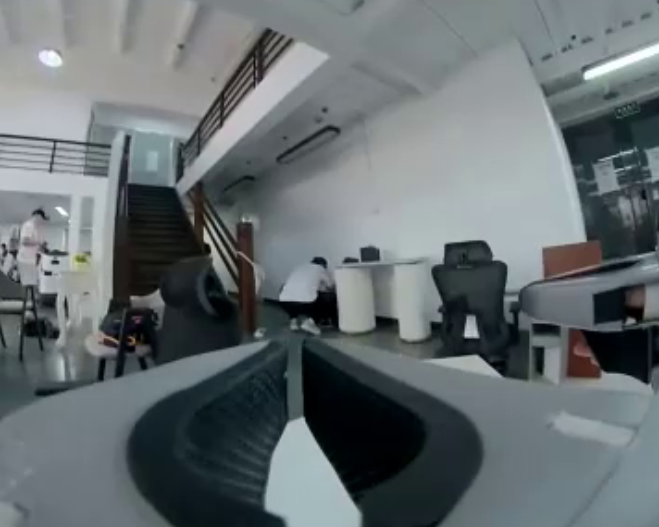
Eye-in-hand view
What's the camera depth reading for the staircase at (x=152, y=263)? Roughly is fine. Around 3.6 meters.
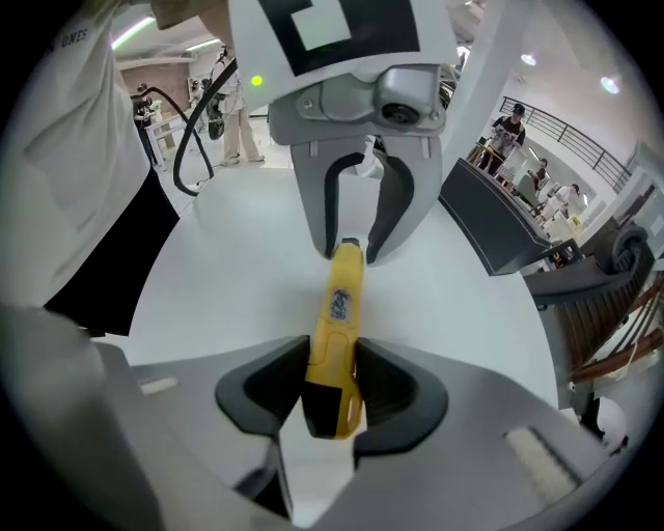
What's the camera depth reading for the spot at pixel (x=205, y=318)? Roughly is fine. Around 0.1 meters.
